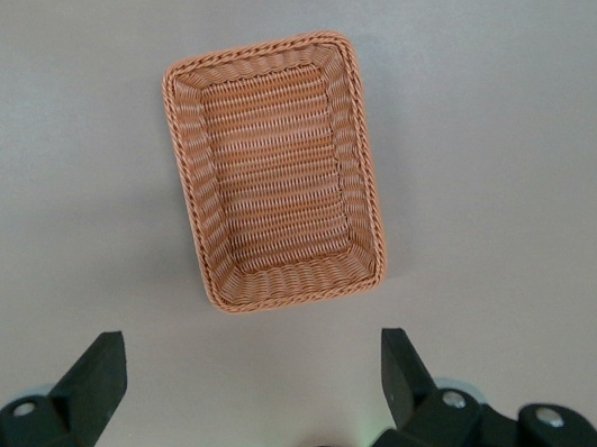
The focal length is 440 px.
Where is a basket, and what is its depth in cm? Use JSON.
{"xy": [265, 118], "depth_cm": 60.2}
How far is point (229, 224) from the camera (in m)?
0.628
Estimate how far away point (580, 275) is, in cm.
63.1
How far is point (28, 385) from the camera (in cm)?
67.7
